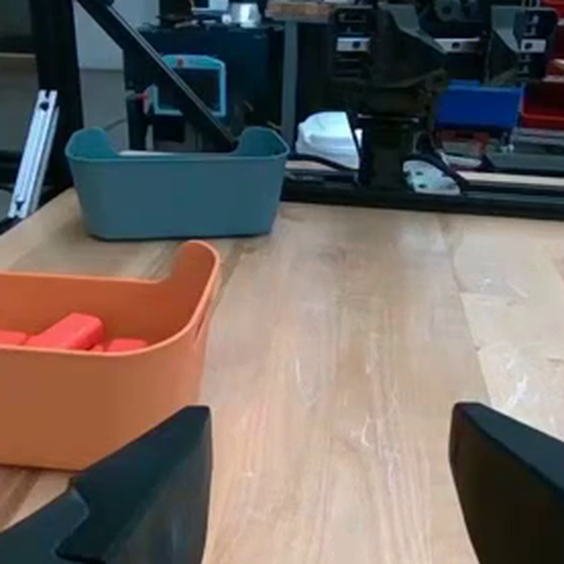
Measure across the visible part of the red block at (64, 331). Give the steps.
Actual size ≈ 3.5 cm
Edge pixels: (41, 331), (102, 331)
Size in pixels = 102 - 41 = 61 px
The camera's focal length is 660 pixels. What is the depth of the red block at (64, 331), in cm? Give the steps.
Distance from the camera = focal length · actual size / size in pixels = 660 · 3.5 / 61 = 37.9 cm
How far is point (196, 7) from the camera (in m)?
2.612
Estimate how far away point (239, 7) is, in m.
2.556
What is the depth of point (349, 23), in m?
0.517
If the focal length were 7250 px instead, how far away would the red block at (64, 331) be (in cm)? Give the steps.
Distance from the camera = focal length · actual size / size in pixels = 7250 · 3.5 / 61 = 416.0 cm
